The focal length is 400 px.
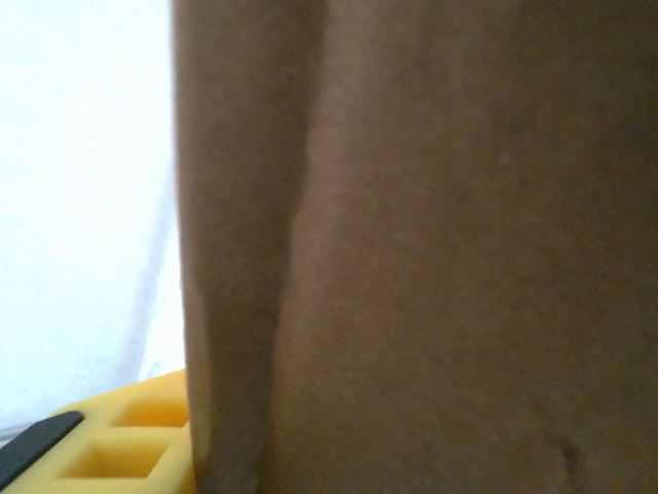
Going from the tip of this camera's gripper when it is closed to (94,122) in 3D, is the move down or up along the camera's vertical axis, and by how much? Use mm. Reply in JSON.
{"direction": "up", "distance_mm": 180}

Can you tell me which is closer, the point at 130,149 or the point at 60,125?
the point at 60,125

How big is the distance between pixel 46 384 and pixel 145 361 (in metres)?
0.144

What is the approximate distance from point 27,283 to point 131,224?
0.149 metres

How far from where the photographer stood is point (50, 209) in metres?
0.505

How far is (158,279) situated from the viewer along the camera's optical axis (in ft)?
2.117

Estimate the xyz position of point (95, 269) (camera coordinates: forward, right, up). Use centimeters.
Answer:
(58.3, -33.9, -3.5)

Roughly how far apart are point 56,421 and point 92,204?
55.4cm

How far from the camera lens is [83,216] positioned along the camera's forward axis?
1.758ft

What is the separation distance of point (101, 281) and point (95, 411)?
2.015ft

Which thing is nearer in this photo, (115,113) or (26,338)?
(115,113)

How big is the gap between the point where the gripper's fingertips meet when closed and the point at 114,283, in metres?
0.616

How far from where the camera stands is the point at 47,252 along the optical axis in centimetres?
52.8

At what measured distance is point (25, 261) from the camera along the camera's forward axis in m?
0.516

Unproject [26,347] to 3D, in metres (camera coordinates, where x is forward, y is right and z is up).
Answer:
(0.573, -0.434, -0.147)

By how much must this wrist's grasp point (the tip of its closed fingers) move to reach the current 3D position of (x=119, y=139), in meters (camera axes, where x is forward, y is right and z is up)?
(0.424, -0.271, 0.167)

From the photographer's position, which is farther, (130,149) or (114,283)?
(114,283)

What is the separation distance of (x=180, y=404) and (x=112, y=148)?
1.760ft

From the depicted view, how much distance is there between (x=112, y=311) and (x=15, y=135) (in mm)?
298

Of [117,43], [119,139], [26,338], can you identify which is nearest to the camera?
[117,43]

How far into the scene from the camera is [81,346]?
631 mm

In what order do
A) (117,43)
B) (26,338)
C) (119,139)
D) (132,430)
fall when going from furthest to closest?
(26,338), (119,139), (117,43), (132,430)

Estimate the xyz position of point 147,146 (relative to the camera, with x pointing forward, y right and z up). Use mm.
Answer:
(547, -246, 135)

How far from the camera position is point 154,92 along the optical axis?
1.702ft

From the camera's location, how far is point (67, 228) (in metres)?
0.530

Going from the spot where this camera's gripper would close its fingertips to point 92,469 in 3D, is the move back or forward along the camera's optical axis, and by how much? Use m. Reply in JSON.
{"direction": "back", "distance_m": 0.042}

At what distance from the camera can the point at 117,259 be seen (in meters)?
0.599
